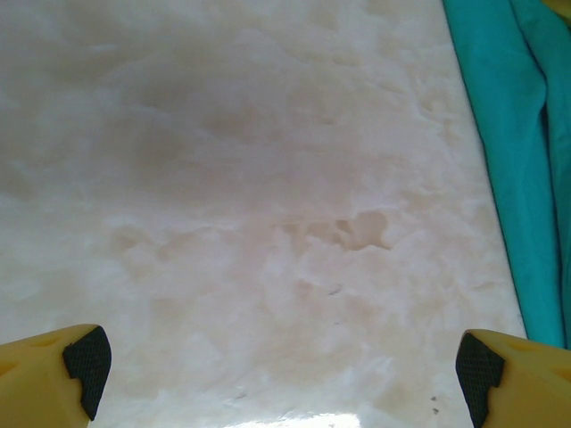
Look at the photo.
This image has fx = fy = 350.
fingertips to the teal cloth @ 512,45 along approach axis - 0.249 metres
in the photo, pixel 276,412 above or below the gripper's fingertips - below
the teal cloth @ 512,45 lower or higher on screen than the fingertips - higher
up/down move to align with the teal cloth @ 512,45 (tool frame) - up 0.074 metres
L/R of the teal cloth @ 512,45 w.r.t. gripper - right
